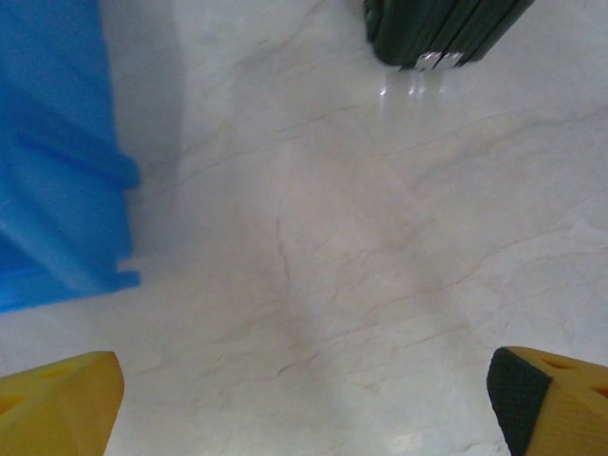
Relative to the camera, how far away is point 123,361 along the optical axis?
0.706 feet

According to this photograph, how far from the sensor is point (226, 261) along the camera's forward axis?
0.720 feet

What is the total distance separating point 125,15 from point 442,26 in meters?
0.189

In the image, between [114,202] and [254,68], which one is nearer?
[114,202]

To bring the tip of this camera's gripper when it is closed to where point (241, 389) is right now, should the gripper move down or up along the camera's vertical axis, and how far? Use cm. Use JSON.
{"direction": "down", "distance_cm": 5.7}

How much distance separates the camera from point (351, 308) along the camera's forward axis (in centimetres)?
21.8

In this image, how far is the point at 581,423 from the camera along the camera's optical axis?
6.5 centimetres

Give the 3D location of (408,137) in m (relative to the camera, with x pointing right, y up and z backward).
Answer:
(0.066, 0.056, -0.226)

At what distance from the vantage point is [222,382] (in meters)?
0.214

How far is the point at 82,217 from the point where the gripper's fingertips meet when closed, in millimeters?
122

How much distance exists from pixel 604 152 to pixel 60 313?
13.48 inches

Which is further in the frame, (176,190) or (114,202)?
(176,190)

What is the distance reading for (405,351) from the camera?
216 millimetres

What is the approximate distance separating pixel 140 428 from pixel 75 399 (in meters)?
0.164

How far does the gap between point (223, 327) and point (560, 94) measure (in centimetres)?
25.1

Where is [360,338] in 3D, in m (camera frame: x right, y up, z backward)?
(0.035, -0.063, -0.216)

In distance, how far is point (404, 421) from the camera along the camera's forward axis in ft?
0.698

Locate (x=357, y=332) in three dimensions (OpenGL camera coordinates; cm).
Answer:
(3.4, -6.0, -21.7)

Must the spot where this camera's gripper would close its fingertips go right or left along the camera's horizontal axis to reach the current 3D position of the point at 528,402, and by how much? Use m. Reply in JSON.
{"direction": "right", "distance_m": 0.047}

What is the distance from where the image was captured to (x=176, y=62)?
22.9cm

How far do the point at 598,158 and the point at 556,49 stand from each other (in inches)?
2.87

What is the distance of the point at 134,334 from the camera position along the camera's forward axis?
0.709 feet

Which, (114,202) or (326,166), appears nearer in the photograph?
(114,202)

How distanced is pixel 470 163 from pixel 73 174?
8.35 inches

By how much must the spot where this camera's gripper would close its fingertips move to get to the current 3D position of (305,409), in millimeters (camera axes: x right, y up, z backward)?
(2, -69, -120)
